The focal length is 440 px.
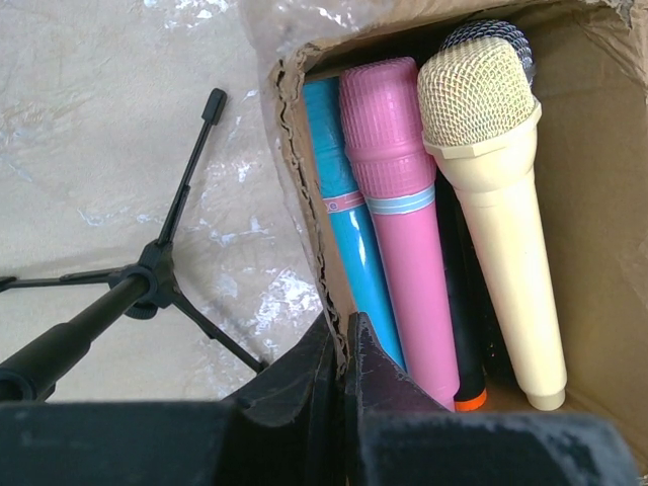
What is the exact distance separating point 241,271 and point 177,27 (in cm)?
16.2

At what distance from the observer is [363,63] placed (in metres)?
0.222

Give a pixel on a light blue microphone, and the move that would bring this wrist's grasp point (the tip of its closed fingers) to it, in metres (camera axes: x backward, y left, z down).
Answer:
[349,223], offset (-0.084, -0.006, -0.036)

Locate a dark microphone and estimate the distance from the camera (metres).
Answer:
(461,324), 0.262 metres

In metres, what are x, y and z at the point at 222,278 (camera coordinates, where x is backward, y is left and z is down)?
(-0.324, 0.072, 0.026)

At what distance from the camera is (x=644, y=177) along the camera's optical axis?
0.581ft

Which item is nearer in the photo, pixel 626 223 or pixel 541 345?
pixel 626 223

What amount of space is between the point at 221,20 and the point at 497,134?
0.198m

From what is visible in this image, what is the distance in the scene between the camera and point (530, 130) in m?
0.166

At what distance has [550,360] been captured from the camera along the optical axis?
24.5 centimetres

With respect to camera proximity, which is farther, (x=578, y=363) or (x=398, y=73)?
(x=578, y=363)

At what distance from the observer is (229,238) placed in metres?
0.315

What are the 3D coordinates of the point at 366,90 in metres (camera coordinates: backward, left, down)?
(-0.190, -0.019, -0.067)

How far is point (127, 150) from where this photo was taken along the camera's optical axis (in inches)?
11.80

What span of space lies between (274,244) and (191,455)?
28.6 centimetres

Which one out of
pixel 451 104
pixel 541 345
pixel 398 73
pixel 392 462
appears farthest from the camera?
pixel 541 345

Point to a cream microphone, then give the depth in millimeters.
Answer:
(501, 223), 192 millimeters

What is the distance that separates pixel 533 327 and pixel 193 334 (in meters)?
0.237

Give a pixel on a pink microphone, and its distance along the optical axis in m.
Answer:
[405,223], 0.215 m

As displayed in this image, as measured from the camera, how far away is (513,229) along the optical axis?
0.633 feet

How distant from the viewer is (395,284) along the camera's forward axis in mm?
237
